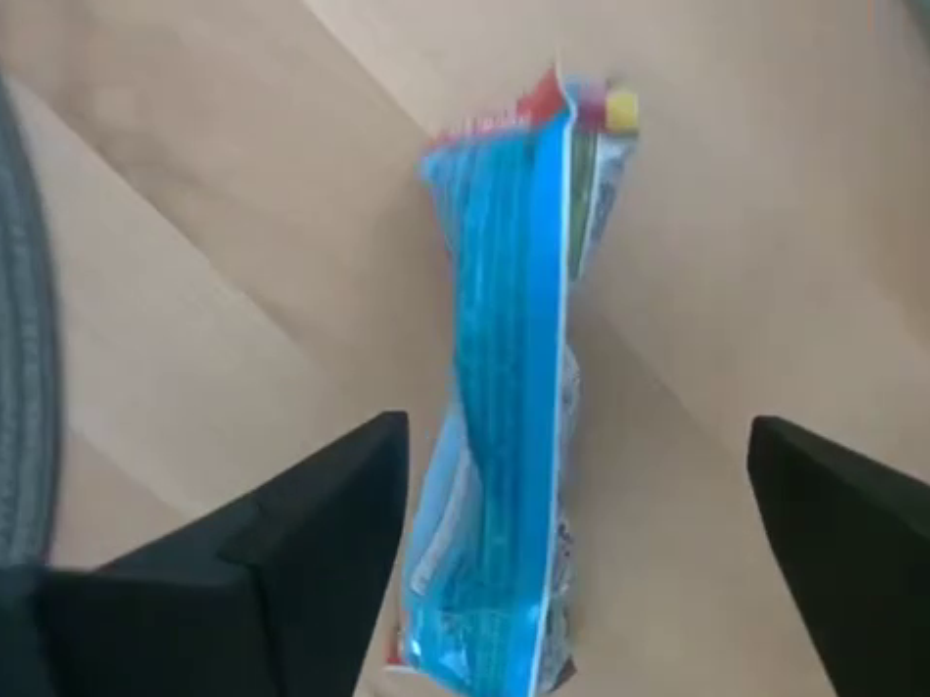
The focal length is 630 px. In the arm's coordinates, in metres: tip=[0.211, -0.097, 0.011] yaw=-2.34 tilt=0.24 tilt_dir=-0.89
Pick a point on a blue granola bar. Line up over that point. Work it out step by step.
Blue granola bar: pixel (492, 392)
Where the gripper would land: (568, 420)
Gap right in the picture ≈ -0.015 m
Gap up in the picture ≈ 0.012 m
Picture right, in the arm's axes = (cos(yaw), sin(yaw)) = (cos(-2.34), sin(-2.34)) = (-0.696, -0.718)
Picture up, in the arm's axes = (-sin(yaw), cos(yaw)) = (0.718, -0.696)
Move = gap right * picture right + gap up * picture up = -0.015 * (-0.696, -0.718) + 0.012 * (0.718, -0.696) = (0.019, 0.002) m
New position = tip + move = (0.211, -0.097) + (0.019, 0.002) = (0.230, -0.095) m
Distance to move = sqrt(0.019^2 + 0.002^2) = 0.019 m
Lined up before moving (within 0.02 m)? 0.019 < 0.02, so yes
